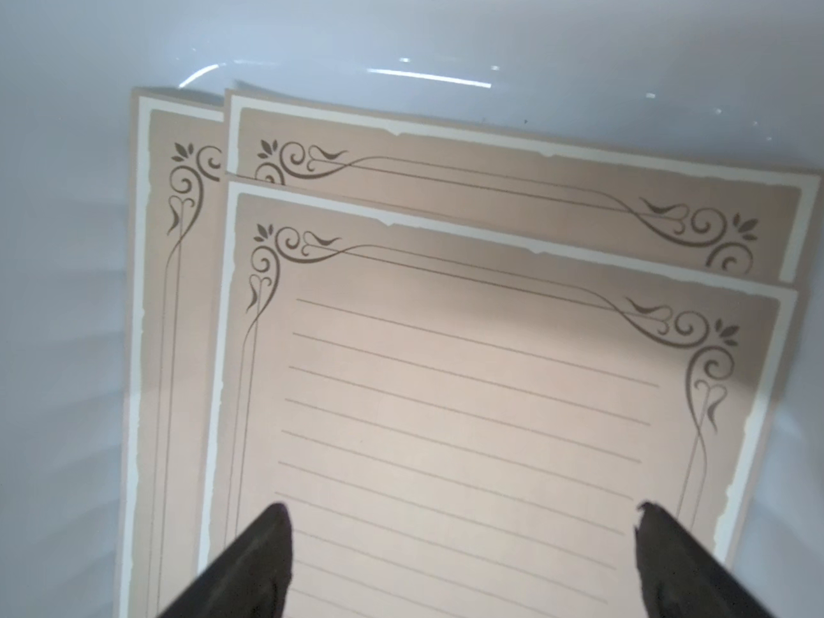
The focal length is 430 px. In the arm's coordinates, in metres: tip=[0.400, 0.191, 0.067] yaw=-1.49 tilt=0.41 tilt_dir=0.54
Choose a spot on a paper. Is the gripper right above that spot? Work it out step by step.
Paper: at (464, 392)
Going straight down, the gripper lands at: (494, 419)
Gap right in the image ~ -0.010 m
Gap up in the image ~ 0.008 m
Image right, in the arm's axes = (cos(yaw), sin(yaw)) = (cos(-1.49), sin(-1.49)) = (0.081, -0.997)
Image up, in the arm's axes = (-sin(yaw), cos(yaw)) = (0.997, 0.081)
Move = gap right * image right + gap up * image up = -0.010 * (0.081, -0.997) + 0.008 * (0.997, 0.081) = (0.007, 0.011) m
Goal = tip + move = (0.400, 0.191) + (0.007, 0.011) = (0.407, 0.202) m
Length of the move = sqrt(0.007**2 + 0.011**2) = 0.013 m
Lined up (within 0.02 m)? 0.013 < 0.02, so yes
